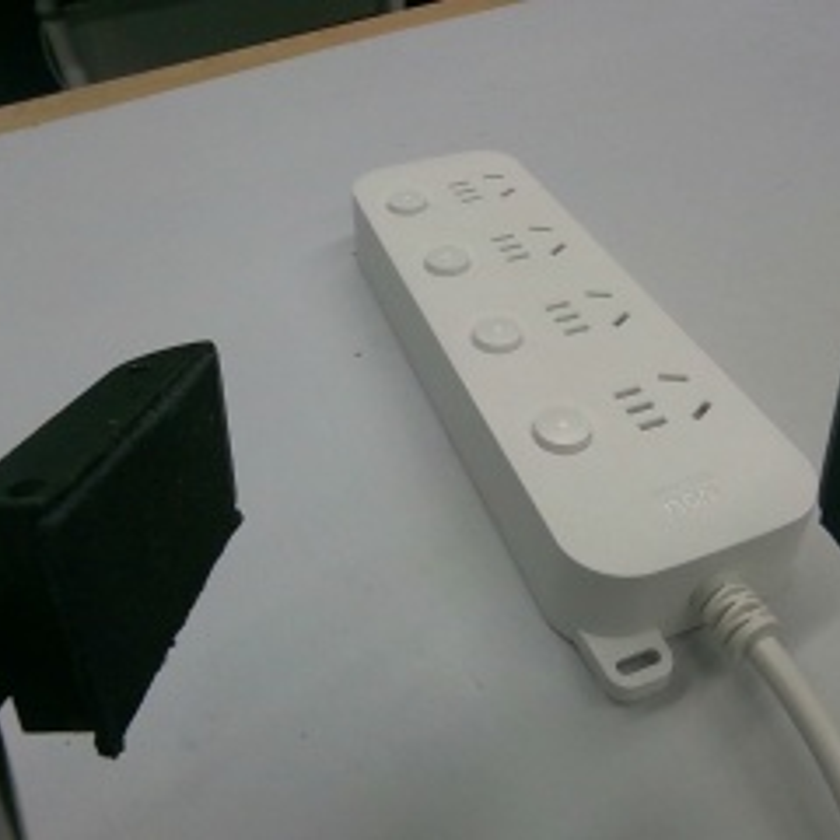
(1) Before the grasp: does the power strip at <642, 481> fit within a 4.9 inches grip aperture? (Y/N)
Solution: Y
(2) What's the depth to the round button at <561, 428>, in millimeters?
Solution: The round button at <561, 428> lies at roughly 191 millimeters from the camera.
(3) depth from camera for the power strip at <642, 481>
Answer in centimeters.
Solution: The power strip at <642, 481> lies at roughly 18.1 centimeters from the camera.
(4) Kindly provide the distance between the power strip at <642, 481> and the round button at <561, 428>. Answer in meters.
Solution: Taking depth into account, the power strip at <642, 481> and the round button at <561, 428> are 0.024 meters apart.
